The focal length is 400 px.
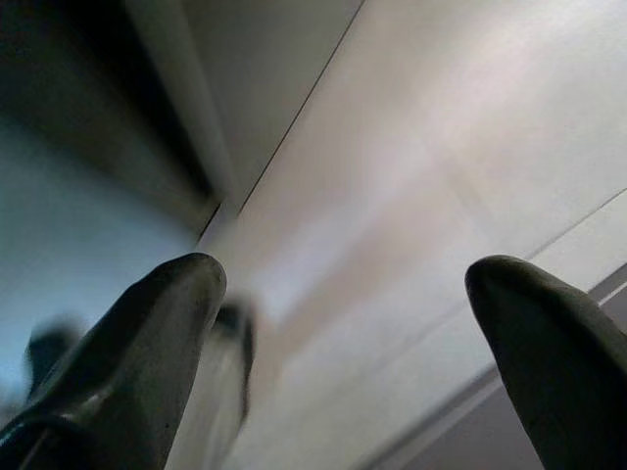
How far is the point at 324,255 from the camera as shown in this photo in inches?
24.35

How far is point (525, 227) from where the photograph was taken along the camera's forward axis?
2.119 feet

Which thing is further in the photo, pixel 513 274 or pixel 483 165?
pixel 483 165

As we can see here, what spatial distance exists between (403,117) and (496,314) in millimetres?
597

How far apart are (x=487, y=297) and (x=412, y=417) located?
23.63 inches

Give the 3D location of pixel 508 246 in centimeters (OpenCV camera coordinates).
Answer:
(31.6, 2.5, 64.2)

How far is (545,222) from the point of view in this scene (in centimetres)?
65.0

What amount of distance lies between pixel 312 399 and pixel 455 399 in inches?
8.85

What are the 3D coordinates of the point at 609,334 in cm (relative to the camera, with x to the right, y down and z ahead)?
(4.9, 1.7, 6.5)

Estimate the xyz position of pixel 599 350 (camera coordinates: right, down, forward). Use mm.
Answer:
(45, 19, 63)

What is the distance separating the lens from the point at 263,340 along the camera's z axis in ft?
1.991

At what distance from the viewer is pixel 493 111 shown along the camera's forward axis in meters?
0.661

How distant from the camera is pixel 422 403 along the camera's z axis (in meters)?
0.619

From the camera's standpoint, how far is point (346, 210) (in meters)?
0.624

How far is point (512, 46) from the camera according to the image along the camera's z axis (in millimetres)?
679

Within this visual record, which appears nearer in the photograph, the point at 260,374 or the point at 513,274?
the point at 513,274

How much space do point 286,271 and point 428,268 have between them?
8.83 inches

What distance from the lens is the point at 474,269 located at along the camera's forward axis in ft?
0.332

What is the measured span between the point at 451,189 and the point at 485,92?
180 millimetres

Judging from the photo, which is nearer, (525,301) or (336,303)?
(525,301)

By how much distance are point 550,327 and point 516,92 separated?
2.353ft
